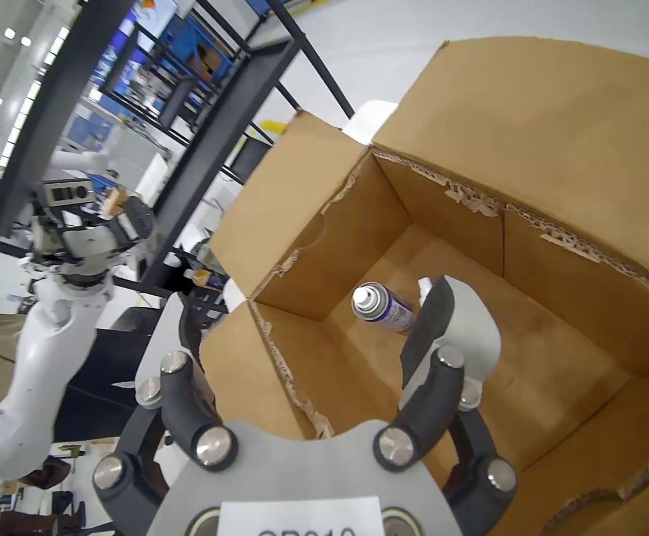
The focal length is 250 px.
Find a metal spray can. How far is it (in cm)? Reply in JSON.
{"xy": [382, 306], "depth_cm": 25.9}
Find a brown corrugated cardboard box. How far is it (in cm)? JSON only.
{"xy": [508, 127], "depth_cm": 17.0}
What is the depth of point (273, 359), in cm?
24.8
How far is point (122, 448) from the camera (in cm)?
7.0
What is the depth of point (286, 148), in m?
0.32
